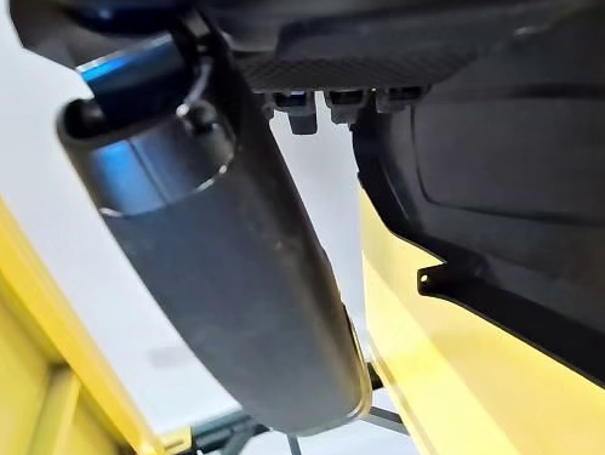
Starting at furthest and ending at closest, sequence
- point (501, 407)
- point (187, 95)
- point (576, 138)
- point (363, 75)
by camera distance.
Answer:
point (501, 407)
point (576, 138)
point (363, 75)
point (187, 95)

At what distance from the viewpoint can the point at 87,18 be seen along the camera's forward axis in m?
0.042

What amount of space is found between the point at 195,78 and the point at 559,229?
0.420 ft

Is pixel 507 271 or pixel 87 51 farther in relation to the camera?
pixel 507 271

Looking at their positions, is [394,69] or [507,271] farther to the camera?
[507,271]

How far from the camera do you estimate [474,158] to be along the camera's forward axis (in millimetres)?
148

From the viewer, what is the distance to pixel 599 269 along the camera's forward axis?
117 millimetres

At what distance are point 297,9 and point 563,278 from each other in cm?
12.4

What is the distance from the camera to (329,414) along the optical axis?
0.294 feet

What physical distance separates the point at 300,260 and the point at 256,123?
0.022m

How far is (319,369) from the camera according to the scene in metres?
0.077

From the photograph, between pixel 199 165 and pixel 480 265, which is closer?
pixel 199 165

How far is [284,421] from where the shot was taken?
8.8 centimetres

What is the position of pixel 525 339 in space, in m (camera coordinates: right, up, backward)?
(0.067, -0.033, -0.109)

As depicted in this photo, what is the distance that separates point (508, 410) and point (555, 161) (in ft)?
0.422

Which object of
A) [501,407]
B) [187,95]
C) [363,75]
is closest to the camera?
[187,95]

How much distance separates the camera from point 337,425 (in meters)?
0.095

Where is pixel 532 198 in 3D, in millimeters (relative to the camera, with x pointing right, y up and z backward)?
(80, 10, -126)

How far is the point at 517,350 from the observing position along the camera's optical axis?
125mm

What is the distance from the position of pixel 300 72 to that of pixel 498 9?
1.16 inches

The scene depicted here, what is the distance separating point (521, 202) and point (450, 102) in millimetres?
54

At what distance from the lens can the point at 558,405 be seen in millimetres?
148

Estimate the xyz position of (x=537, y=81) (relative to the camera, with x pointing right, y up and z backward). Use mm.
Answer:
(82, 51, -125)
